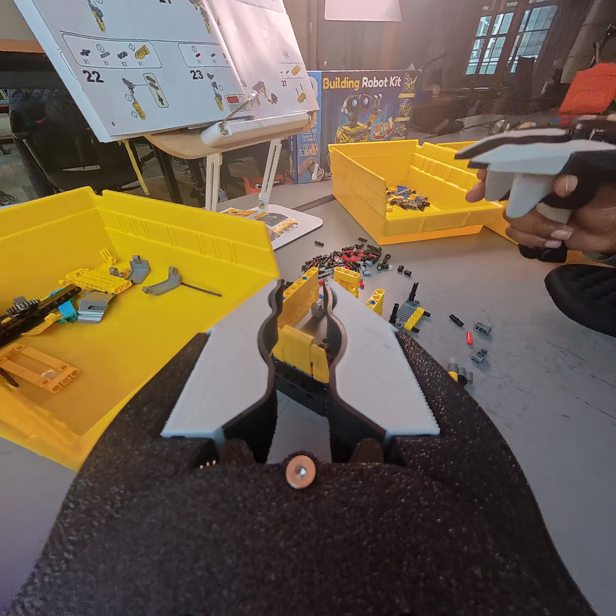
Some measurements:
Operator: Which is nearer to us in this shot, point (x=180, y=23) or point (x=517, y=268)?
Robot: Point (x=180, y=23).
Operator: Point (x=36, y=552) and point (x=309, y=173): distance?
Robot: 74.3 cm.
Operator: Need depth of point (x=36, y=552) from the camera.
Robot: 14.8 cm.
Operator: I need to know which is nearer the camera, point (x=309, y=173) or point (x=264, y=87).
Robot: Point (x=264, y=87).
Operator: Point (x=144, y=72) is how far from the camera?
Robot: 22.9 cm.
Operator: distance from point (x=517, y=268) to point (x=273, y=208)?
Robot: 43.9 cm.
